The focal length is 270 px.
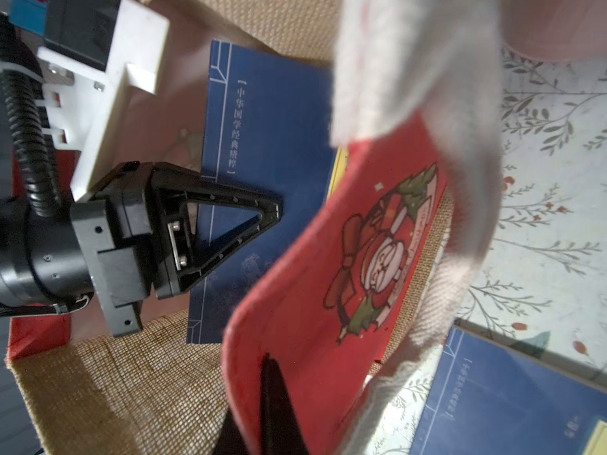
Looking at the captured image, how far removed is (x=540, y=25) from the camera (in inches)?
7.76

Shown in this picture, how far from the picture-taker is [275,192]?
0.176 meters

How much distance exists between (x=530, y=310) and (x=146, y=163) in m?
0.288

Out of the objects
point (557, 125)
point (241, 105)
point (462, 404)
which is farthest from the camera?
point (462, 404)

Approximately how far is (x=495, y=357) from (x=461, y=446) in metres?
0.077

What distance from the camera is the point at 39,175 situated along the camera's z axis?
0.354 feet

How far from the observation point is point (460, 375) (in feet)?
0.794

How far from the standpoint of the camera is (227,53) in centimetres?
13.8

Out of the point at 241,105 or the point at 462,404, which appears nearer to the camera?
the point at 241,105

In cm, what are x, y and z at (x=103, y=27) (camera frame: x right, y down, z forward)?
(-8.5, -7.9, 10.0)

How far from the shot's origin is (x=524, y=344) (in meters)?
0.230

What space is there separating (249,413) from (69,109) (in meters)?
0.153

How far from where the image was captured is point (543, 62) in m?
0.220

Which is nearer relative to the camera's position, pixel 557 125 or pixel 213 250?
pixel 213 250

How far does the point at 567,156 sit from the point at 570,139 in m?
0.011

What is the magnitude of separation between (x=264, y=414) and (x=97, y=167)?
0.424ft

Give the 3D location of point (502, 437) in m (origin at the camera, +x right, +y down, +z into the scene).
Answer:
(0.148, 0.148, 0.228)

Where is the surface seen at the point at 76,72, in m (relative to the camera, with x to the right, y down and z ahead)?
(-0.104, -0.066, 0.106)

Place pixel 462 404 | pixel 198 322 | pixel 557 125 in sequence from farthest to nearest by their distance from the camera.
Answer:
1. pixel 462 404
2. pixel 557 125
3. pixel 198 322

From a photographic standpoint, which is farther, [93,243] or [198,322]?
[198,322]

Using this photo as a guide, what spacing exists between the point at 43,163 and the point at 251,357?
12.9 centimetres

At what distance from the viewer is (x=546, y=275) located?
0.733 feet

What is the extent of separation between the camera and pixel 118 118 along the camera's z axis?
0.118 meters
